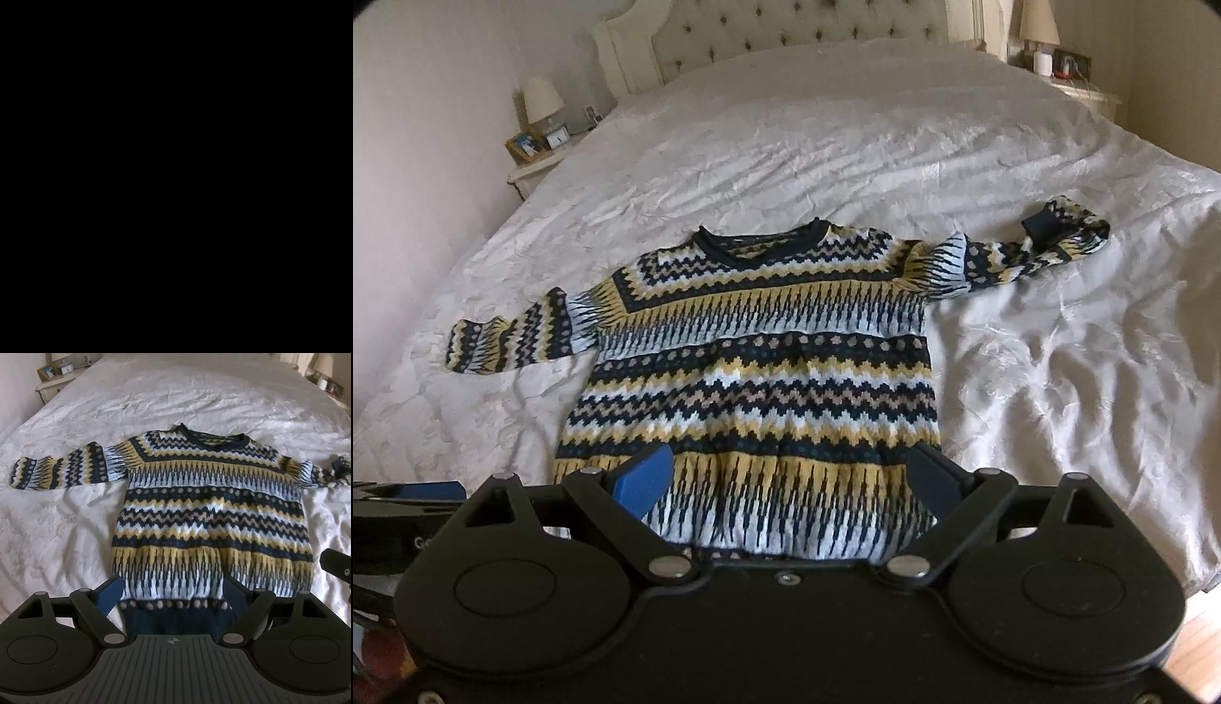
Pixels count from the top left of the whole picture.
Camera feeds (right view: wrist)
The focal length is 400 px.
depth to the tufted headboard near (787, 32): 123.9 centimetres
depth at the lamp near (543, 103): 129.6 centimetres
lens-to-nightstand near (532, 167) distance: 139.9 centimetres
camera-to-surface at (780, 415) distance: 34.9 centimetres
